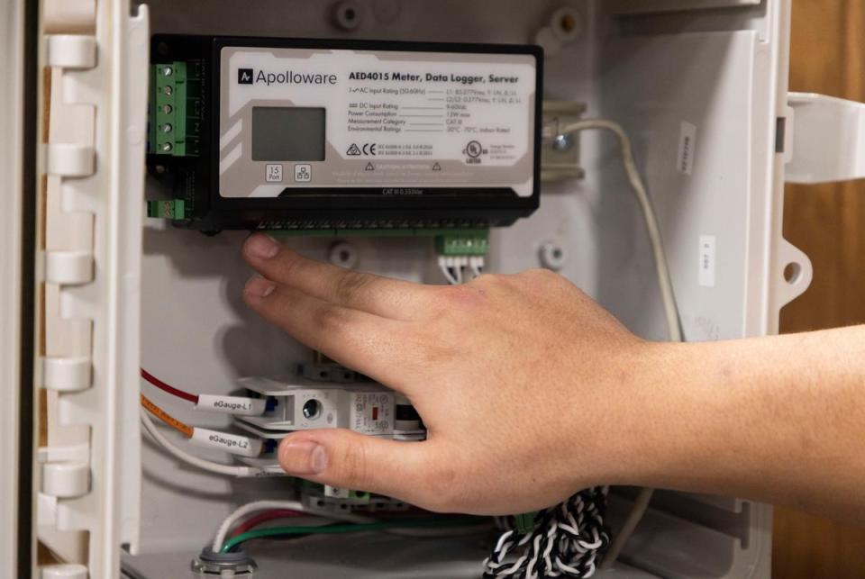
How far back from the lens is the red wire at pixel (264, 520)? about 888 millimeters
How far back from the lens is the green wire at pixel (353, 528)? about 902 millimeters
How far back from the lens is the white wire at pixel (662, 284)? about 890 millimeters
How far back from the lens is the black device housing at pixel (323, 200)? about 840 millimeters
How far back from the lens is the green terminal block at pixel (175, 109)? about 827 millimeters
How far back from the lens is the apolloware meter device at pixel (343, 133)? about 841 millimeters
